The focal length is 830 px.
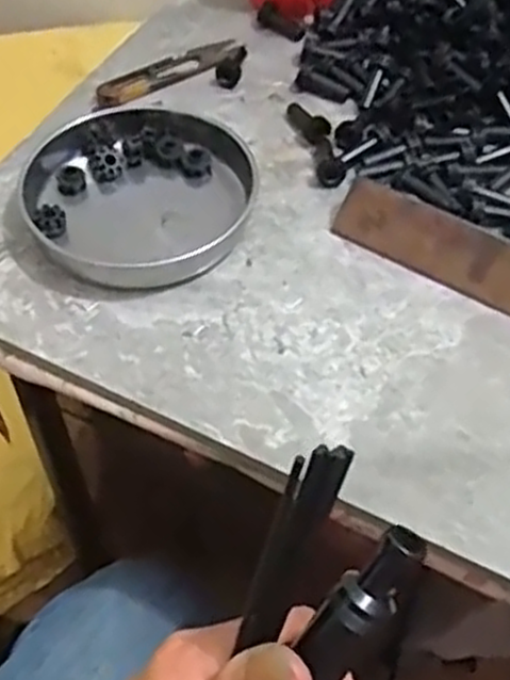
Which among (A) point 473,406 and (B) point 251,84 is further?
(B) point 251,84

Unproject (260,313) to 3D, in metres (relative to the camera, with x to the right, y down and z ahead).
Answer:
(0.003, -0.015, 0.475)

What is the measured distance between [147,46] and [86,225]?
0.603 feet

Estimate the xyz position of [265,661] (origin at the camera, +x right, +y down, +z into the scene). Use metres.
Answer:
(0.003, 0.090, 0.230)

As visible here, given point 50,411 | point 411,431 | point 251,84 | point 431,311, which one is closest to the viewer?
point 411,431

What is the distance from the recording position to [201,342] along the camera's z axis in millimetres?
461

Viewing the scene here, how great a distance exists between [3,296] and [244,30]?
31.4 centimetres

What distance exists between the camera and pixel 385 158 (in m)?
0.542

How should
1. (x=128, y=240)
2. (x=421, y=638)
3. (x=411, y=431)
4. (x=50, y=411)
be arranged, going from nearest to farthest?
(x=411, y=431), (x=128, y=240), (x=50, y=411), (x=421, y=638)

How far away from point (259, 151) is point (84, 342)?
0.193 metres

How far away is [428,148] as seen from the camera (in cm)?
54.8

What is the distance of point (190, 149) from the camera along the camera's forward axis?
55.2 cm

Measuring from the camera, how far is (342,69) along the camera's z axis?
0.606m

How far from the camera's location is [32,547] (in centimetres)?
89.7

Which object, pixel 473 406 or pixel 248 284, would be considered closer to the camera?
pixel 473 406

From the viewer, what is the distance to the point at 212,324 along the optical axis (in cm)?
46.8

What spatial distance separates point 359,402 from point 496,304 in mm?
105

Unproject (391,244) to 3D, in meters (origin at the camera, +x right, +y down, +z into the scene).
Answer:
(0.081, -0.057, 0.500)

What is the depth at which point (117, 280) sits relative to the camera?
481 millimetres

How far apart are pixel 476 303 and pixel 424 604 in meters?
0.691

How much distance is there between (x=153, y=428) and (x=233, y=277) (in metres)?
0.108

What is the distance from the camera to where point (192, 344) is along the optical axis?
459 millimetres

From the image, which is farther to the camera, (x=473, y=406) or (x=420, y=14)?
(x=420, y=14)
